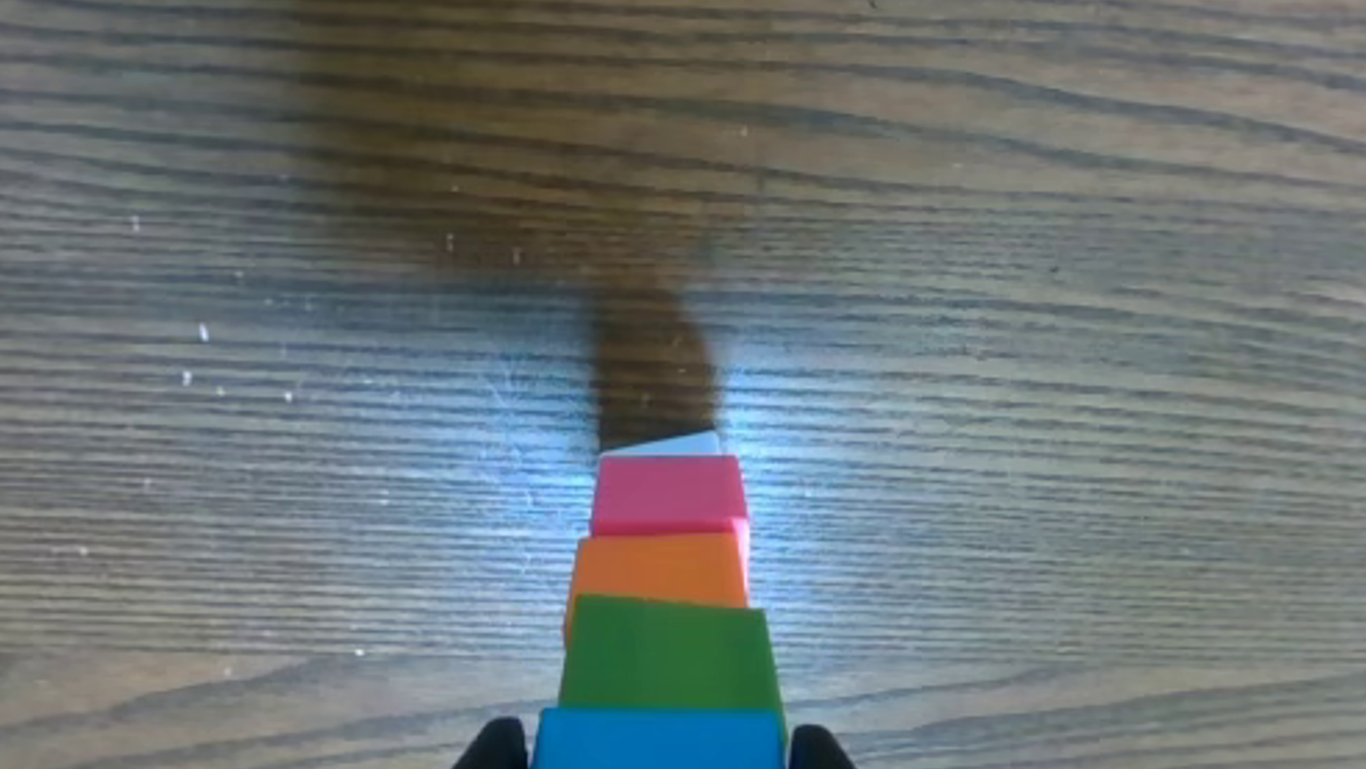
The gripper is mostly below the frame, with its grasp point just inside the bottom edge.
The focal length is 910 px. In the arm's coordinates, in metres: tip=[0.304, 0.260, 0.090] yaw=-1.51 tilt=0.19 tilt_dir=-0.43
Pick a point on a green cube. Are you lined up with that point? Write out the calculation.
Green cube: pixel (664, 653)
Going straight down, the gripper lands at: (660, 764)
Gap right in the picture ≈ 0.001 m
Gap up in the picture ≈ 0.000 m
Picture right, in the arm's axes = (cos(yaw), sin(yaw)) = (cos(-1.51), sin(-1.51)) = (0.061, -0.998)
Picture up, in the arm's axes = (-sin(yaw), cos(yaw)) = (0.998, 0.061)
Move = gap right × picture right + gap up × picture up = 0.001 × (0.061, -0.998) + 0.000 × (0.998, 0.061) = (0.000, -0.001) m
New position = tip + move = (0.304, 0.260) + (0.000, -0.001) = (0.304, 0.259) m
Distance to move = √(0.000² + (-0.001)²) = 0.001 m
Lined up (within 0.02 m)? 0.001 < 0.02, so yes
